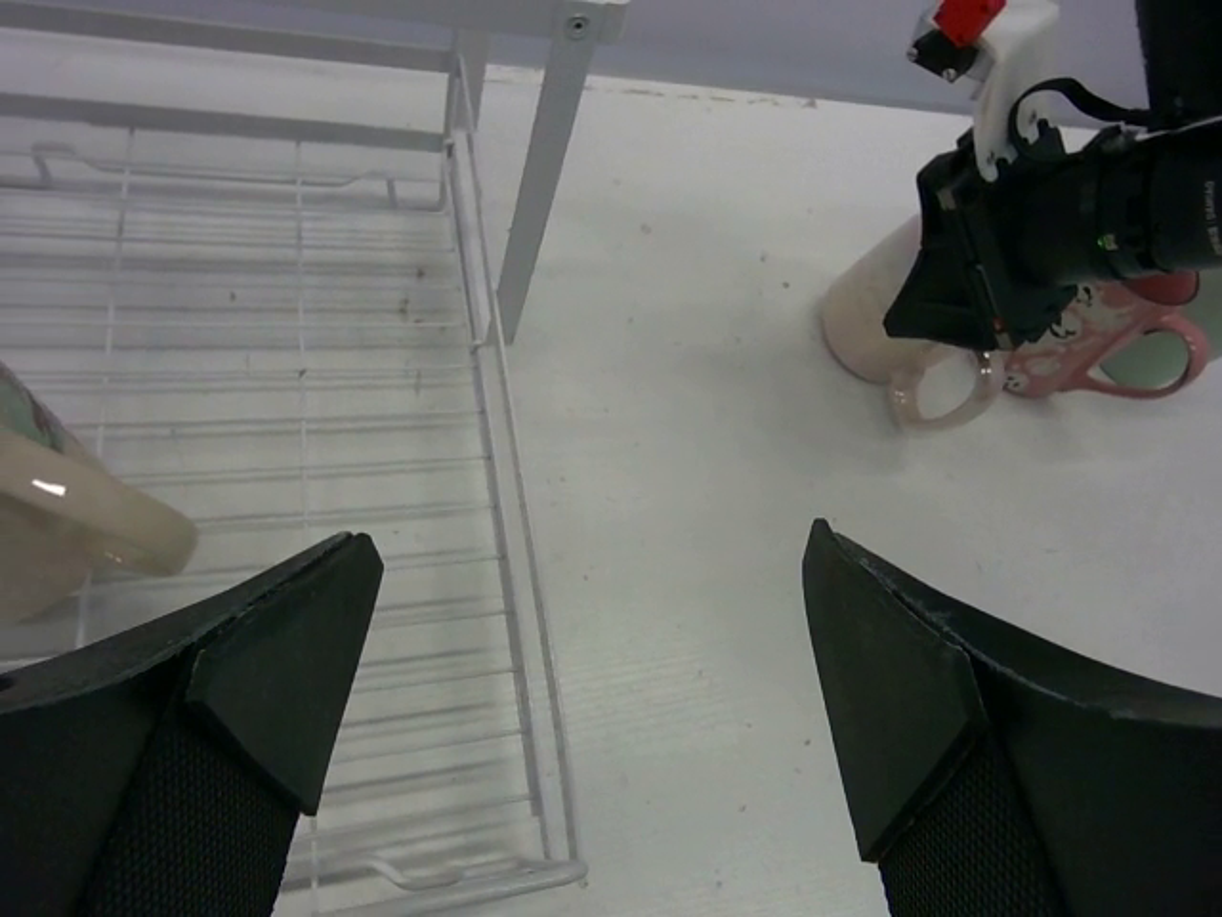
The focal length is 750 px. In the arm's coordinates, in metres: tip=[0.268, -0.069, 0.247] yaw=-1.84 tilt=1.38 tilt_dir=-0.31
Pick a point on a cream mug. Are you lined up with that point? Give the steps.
Cream mug: pixel (44, 533)
Spot straight below the gripper: (477, 766)
Offset right in the image ≈ -0.169 m
Offset up in the image ≈ 0.060 m
Image right, in the arm's axes = (cos(yaw), sin(yaw)) = (cos(-1.84), sin(-1.84)) = (-0.266, -0.964)
Image up, in the arm's axes = (-sin(yaw), cos(yaw)) = (0.964, -0.266)
Move = offset right * image right + offset up * image up = -0.169 * (-0.266, -0.964) + 0.060 * (0.964, -0.266) = (0.103, 0.147) m
Target = tip + move = (0.268, -0.069) + (0.103, 0.147) = (0.371, 0.078) m
Distance to move = sqrt(0.103^2 + 0.147^2) = 0.179 m
Lined up (within 0.02 m)? 0.179 >= 0.02, so no
